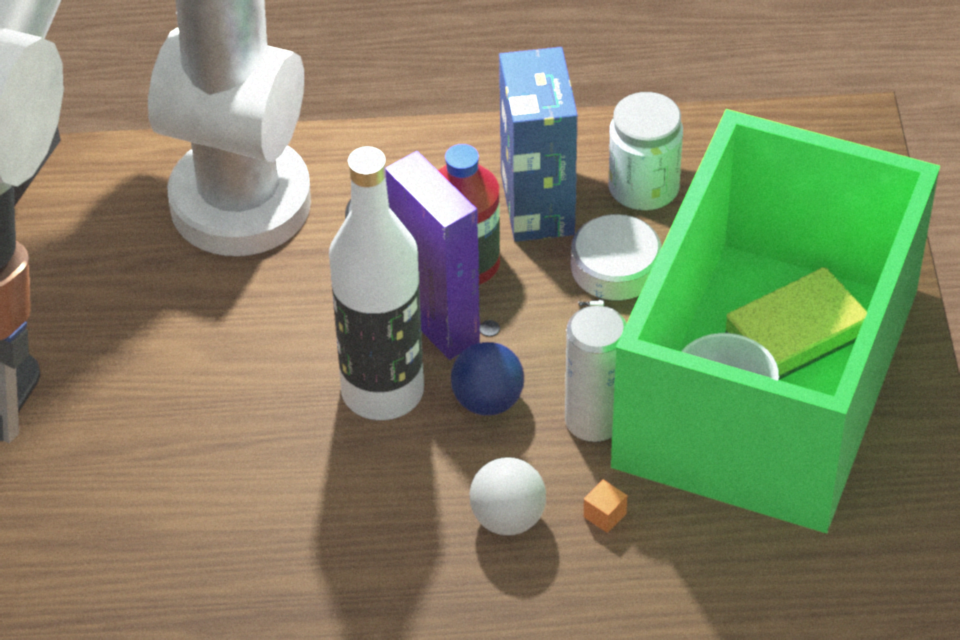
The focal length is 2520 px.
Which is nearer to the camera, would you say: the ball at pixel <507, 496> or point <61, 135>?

It looks like the ball at pixel <507, 496> is nearer.

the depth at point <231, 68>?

Looks like 2.27 m.

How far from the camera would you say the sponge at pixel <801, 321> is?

About 2.31 m from the camera.

